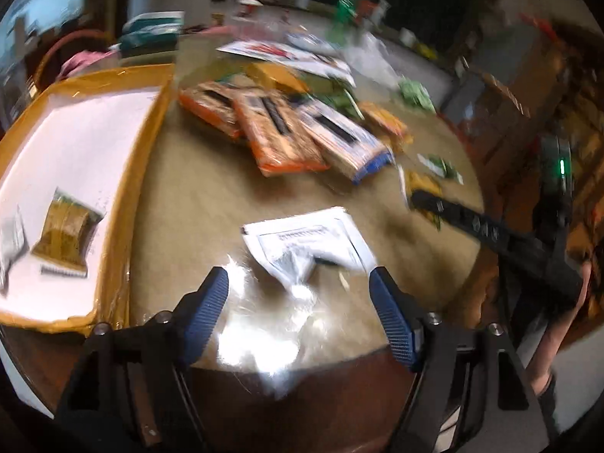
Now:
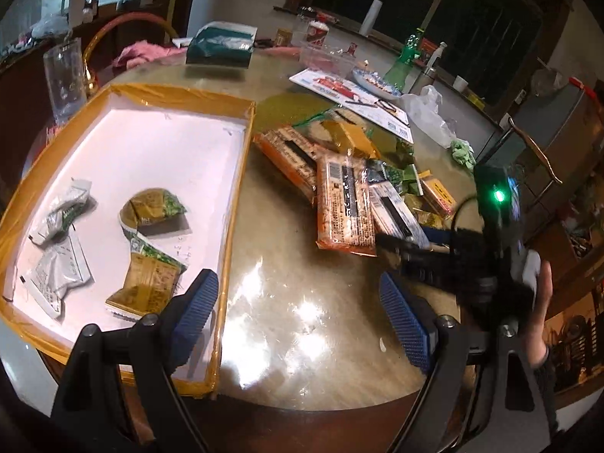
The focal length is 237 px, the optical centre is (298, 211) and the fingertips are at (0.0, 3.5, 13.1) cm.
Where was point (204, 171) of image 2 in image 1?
[124, 133]
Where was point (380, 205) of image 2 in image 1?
[316, 124]
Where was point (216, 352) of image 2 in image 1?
[100, 275]
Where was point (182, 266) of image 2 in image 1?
[96, 212]
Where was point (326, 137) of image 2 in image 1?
[250, 84]
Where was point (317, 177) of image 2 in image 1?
[236, 111]
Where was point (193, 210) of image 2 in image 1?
[112, 165]
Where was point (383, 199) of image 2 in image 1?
[317, 118]
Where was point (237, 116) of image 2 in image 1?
[159, 84]
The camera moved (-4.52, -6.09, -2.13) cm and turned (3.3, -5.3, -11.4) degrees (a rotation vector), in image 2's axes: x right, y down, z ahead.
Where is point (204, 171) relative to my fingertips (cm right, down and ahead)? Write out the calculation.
Match in image 1: (124, 133)
Lens distortion: too large to triangulate
Depth by eye ≈ 23.2 cm
Right of the camera ≈ -9.8 cm
Down from the camera ≈ -4.1 cm
Offset = (right, down, depth) − fingertips = (-9.8, -4.1, 23.2) − (0.0, 3.5, 13.1) = (-9.8, -7.6, 10.1) cm
Between the fingers? no
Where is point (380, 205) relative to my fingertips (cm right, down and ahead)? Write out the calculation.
Match in image 1: (316, 124)
Lens distortion: small
Without the rotation = (316, 124) rotated by (-3.3, 5.3, 11.4) degrees = (353, 145)
Disparity in y = 145 − 205 = -60 px
Pixels from centre = 145 − 211 = -66 px
Depth = (focal length × move down − pixels from centre × move ahead) ÷ disparity = (237 × (-6.09) − (-66) × (-2.13)) ÷ (-60) = (-1443.33 − 140.58) ÷ (-60) = -1583.91 ÷ (-60) = 26.4 cm
Right of the camera ≈ 9.6 cm
Down from the camera ≈ -0.6 cm
Offset = (right, down, depth) − fingertips = (9.6, -0.6, 26.4) − (0.0, 3.5, 13.1) = (9.6, -4.1, 13.3) cm
Between the fingers? no
